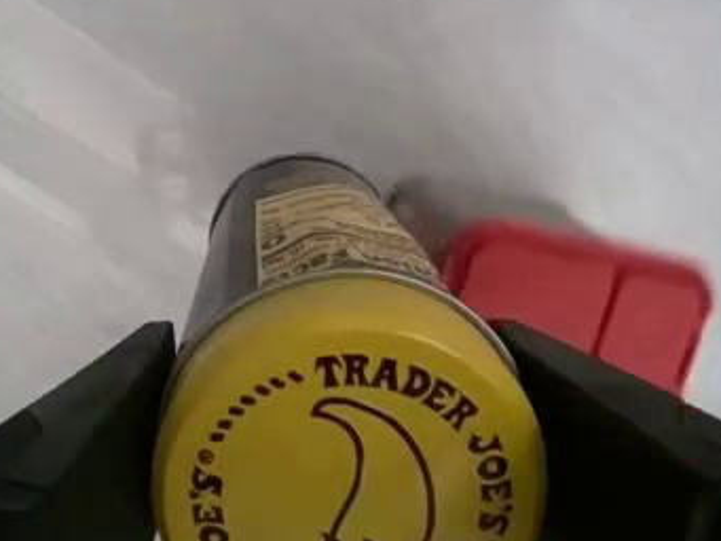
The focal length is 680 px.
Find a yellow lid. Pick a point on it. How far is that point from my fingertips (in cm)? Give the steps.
Where the fingertips would meet: at (336, 348), depth ~ 10.9 cm
Yellow lid: at (349, 455), depth ~ 8.5 cm
Ahead = object depth - fingertip depth = 8.5 - 10.9 = -2.4 cm
Right of the fingertips ~ -0.1 cm
Down from the fingertips ~ 0.9 cm
Distance = sqrt(ahead**2 + right**2 + down**2) = sqrt((-2.4)**2 + (-0.1)**2 + 0.9**2) = 2.6 cm
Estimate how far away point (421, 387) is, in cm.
8.3
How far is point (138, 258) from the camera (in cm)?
24.5
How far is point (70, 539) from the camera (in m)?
0.062
